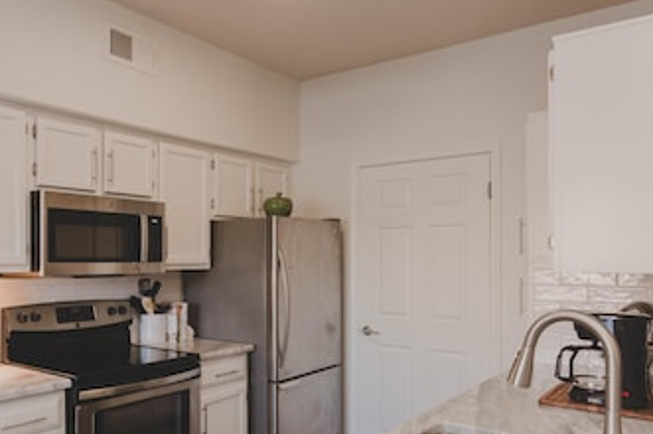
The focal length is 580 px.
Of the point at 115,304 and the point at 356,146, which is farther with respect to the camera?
the point at 356,146

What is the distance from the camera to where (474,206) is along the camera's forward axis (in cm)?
372

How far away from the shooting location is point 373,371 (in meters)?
3.93

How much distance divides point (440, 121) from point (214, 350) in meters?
2.04

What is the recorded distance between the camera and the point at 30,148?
2.59 m

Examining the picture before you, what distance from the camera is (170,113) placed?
3.27 meters

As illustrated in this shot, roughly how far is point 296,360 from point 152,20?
7.01ft

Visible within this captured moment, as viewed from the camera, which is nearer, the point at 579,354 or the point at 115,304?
the point at 579,354

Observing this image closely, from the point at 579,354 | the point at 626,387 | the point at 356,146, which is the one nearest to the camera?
the point at 626,387

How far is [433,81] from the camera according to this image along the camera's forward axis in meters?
3.93

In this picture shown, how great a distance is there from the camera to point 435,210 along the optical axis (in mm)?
3856

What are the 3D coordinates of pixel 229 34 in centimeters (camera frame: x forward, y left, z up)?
(350, 59, 107)

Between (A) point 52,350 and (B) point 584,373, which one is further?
(A) point 52,350

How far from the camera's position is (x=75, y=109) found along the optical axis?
8.96 ft

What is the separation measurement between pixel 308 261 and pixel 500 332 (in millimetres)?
1214

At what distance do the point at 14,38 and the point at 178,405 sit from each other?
6.16ft

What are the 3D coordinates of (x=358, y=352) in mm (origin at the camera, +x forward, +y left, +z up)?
(4014, -204, -952)

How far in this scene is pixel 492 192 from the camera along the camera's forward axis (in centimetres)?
367

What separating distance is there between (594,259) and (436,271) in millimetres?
1898

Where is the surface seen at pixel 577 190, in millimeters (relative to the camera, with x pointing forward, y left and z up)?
(1945, -774, 73)

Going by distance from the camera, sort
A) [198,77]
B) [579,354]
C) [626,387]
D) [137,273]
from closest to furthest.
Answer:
[626,387], [579,354], [137,273], [198,77]

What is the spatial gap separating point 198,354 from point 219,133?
141 cm

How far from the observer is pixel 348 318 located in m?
4.08
